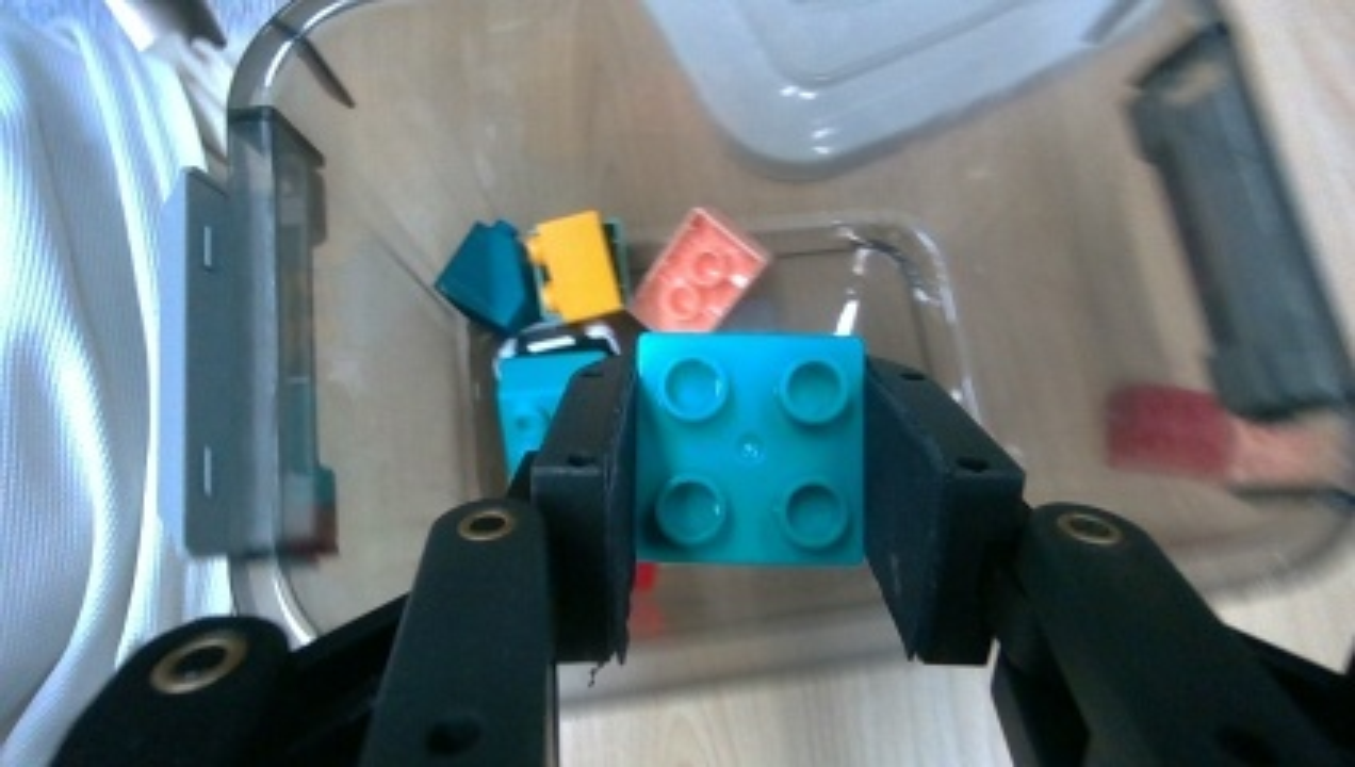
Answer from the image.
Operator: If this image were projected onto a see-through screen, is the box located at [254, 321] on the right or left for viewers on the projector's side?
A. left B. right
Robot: A
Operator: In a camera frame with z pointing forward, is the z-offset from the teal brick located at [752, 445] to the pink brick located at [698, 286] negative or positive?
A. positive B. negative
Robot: A
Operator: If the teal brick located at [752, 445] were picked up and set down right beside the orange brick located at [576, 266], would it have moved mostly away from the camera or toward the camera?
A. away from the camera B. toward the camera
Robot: A
